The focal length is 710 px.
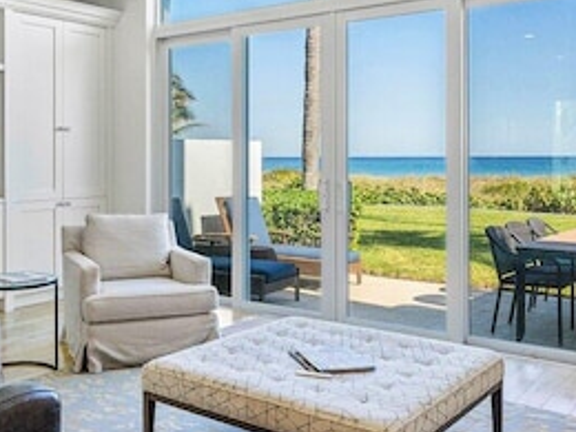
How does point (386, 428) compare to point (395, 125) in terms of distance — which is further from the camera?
point (395, 125)

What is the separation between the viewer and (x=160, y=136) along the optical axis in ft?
19.1

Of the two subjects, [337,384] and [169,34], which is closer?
[337,384]

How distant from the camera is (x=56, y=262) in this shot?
5.57 metres

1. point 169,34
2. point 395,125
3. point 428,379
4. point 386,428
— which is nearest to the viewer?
point 386,428

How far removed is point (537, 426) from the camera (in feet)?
10.7

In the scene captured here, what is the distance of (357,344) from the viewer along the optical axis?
9.81 ft

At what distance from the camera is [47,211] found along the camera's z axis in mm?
5508

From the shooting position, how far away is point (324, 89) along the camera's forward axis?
4.96 metres

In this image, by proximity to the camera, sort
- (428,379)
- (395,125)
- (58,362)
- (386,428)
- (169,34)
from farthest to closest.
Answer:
(169,34), (395,125), (58,362), (428,379), (386,428)

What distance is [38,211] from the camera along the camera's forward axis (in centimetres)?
544

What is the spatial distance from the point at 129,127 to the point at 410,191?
2.53 m

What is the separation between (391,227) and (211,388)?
252 cm

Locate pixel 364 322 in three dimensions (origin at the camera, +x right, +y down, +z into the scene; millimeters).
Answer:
(502, 715, 4941)

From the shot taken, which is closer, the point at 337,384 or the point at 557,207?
the point at 337,384

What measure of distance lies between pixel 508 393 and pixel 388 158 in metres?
1.69

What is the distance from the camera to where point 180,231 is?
576 centimetres

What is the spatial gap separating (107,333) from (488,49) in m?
2.81

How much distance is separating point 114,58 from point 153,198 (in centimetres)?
128

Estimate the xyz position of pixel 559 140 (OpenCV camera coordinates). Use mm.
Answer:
(1545, -443, 4217)

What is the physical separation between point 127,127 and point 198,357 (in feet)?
11.8

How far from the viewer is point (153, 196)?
5.83 meters

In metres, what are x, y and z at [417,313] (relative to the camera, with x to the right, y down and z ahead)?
(0.82, 0.62, 4.75)
